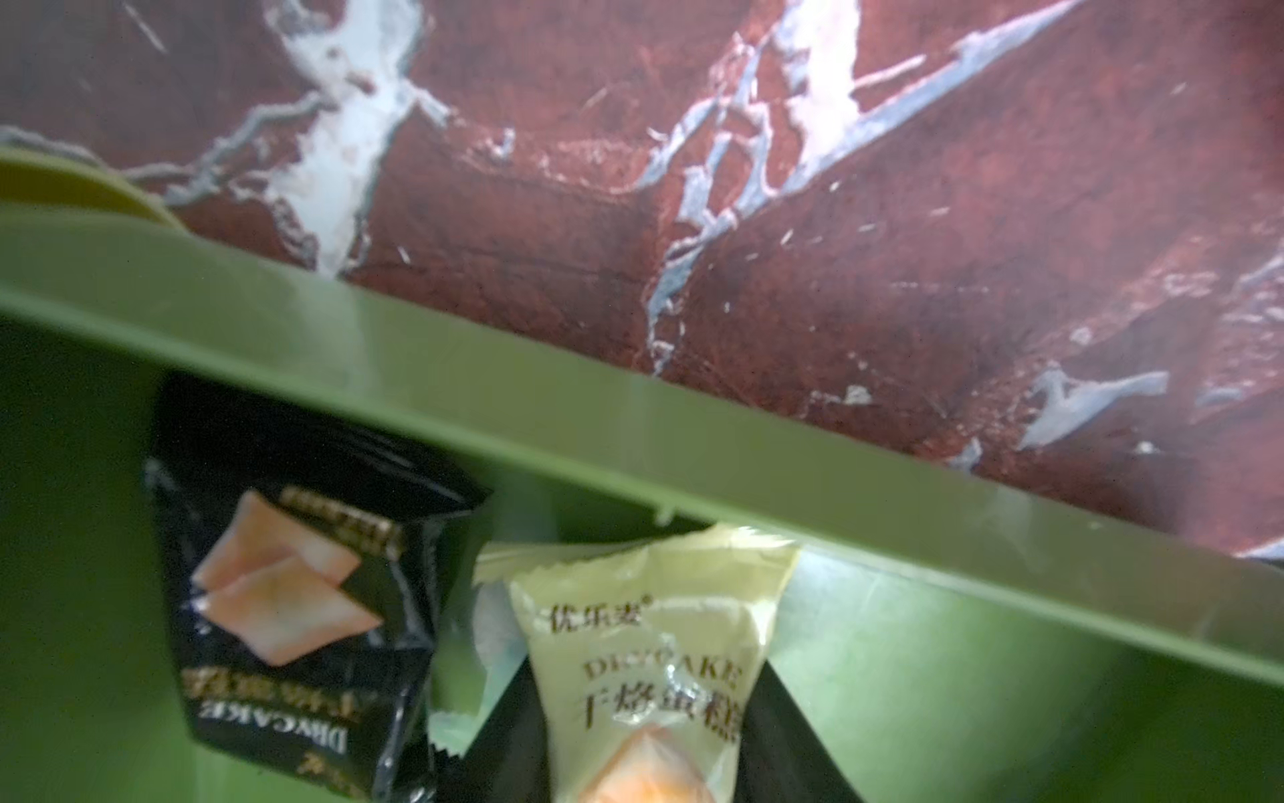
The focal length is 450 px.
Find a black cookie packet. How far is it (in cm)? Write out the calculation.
Pixel: (293, 604)
Edge pixels: (162, 568), (437, 614)
Size in pixels = sqrt((437 - 162)^2 + (614 - 568)^2) = 279 px
Physical size: about 4.4 cm
Depth = focal length * physical size / size in pixels = 450 * 4.4 / 279 = 7.1 cm
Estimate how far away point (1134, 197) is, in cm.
7.4
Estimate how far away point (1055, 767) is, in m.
0.099
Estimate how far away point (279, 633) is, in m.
0.076
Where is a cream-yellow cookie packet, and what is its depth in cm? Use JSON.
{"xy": [646, 646], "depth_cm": 7.1}
